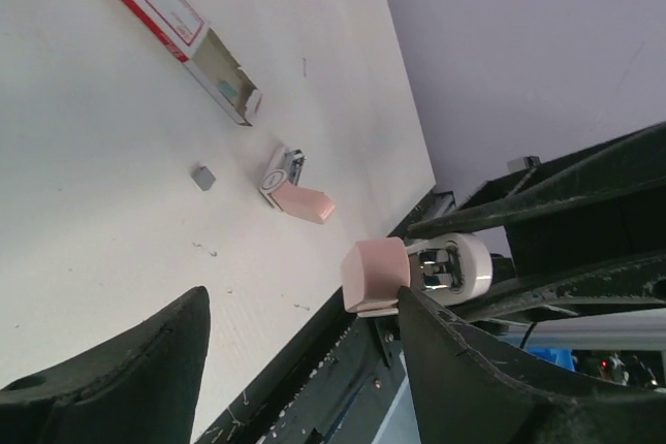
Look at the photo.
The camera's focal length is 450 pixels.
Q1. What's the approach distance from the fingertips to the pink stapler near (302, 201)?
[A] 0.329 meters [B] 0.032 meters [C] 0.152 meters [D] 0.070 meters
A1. [C]

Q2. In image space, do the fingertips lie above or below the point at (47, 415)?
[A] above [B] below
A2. [A]

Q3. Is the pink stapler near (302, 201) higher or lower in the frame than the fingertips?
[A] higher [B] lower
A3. [A]

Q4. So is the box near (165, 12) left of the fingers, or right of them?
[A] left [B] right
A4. [A]

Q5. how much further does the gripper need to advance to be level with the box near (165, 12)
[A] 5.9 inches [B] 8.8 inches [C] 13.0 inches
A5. [B]

